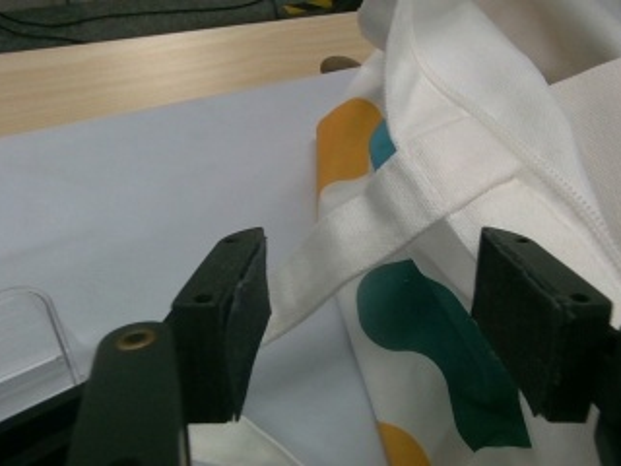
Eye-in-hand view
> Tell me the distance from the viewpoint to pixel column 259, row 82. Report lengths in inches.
14.4 inches.
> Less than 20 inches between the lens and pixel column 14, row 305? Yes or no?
Yes.
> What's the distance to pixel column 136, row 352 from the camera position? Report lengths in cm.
6.4 centimetres.
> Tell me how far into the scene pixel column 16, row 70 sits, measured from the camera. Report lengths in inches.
12.4 inches.
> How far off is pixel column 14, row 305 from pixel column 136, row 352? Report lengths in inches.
8.1 inches.
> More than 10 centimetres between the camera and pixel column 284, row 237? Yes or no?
Yes.
